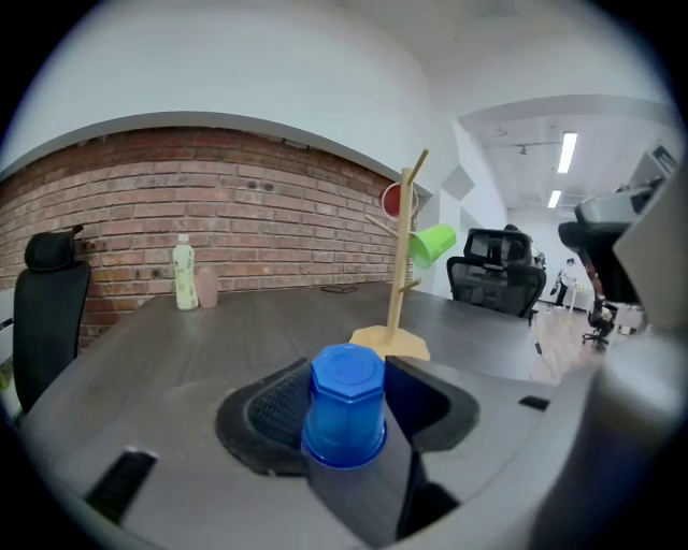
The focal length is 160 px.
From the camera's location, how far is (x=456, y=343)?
32.4cm

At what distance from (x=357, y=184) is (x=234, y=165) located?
629 millimetres

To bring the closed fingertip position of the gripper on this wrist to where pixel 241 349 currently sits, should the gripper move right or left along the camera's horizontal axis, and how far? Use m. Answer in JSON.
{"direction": "left", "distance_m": 0.205}

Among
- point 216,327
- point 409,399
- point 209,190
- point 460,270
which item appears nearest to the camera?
point 409,399

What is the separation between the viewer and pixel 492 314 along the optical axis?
1.645 ft

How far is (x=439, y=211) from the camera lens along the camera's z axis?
1045 millimetres

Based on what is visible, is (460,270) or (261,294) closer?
(261,294)

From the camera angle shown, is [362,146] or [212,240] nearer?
[212,240]

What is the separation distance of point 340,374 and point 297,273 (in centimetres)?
70.5

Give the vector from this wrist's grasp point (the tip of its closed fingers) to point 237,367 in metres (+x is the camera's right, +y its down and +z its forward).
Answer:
(-0.183, 0.095, 0.101)

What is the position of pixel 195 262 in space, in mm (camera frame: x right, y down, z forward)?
(-592, -52, 500)

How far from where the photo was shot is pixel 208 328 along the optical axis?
306mm

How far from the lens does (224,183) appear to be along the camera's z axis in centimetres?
51.1

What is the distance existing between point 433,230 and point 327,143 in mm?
668

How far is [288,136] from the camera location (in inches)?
21.67

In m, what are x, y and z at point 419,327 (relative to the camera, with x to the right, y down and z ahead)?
(0.202, 0.141, 0.411)

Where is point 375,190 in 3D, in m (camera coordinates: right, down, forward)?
(0.185, -0.534, 0.937)

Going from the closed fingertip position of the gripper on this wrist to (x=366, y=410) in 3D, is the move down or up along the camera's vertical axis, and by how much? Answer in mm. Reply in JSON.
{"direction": "down", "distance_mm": 25}

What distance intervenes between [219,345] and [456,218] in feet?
5.424

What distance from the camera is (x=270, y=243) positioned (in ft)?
2.175

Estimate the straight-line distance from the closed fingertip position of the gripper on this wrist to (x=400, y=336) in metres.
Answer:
0.267

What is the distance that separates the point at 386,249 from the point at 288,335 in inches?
34.75

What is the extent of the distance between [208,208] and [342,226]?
63.0 centimetres

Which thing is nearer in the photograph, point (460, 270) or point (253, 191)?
point (253, 191)

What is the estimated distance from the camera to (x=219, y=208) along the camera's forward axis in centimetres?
52.4

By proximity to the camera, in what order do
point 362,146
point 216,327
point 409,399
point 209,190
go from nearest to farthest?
point 409,399 → point 216,327 → point 209,190 → point 362,146

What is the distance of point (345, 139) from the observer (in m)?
0.622
